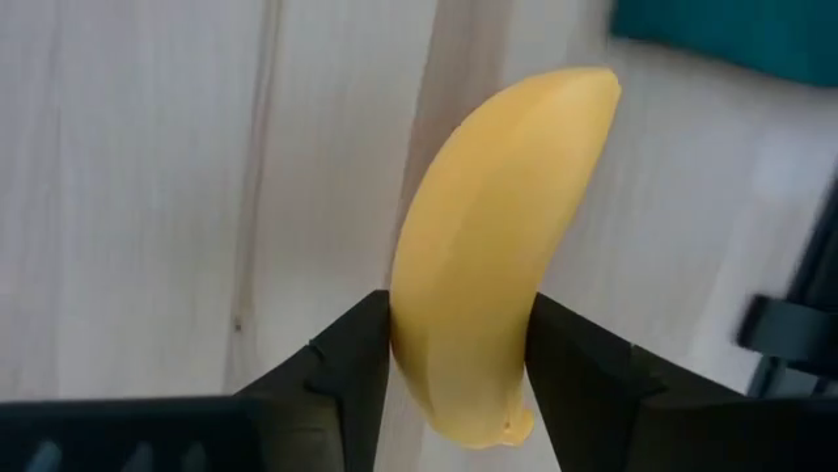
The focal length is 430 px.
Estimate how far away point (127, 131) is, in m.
0.116
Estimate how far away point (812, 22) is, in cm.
14.5
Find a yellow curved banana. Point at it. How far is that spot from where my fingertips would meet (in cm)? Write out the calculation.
Where the fingertips would meet: pixel (461, 314), depth ≈ 11.0 cm
Yellow curved banana: pixel (502, 190), depth ≈ 8.6 cm
Ahead = object depth − fingertip depth = 8.6 − 11.0 = -2.4 cm
Right of the fingertips ≈ 0.6 cm
Down from the fingertips ≈ -2.9 cm
Total distance = √(ahead² + right² + down²) = √((-2.4)² + 0.6² + (-2.9)²) = 3.8 cm
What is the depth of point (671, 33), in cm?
13.7
